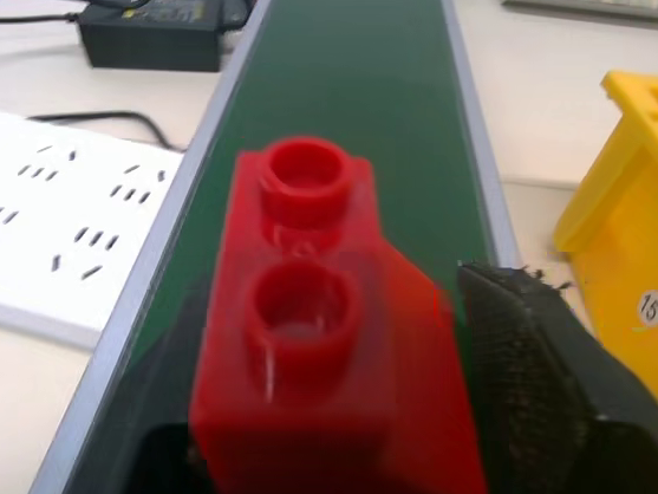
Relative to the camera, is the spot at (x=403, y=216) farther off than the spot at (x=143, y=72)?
no
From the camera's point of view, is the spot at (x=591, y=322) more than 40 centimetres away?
no
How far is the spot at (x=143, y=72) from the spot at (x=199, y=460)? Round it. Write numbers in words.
thirty centimetres
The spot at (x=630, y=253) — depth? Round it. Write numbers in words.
seventeen centimetres
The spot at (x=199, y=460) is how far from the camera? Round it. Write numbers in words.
six centimetres
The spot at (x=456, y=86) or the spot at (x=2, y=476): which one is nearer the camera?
the spot at (x=2, y=476)
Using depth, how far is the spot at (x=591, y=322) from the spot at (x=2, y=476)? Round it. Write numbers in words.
twenty-one centimetres
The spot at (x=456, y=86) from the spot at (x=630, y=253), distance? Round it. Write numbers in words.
nine centimetres
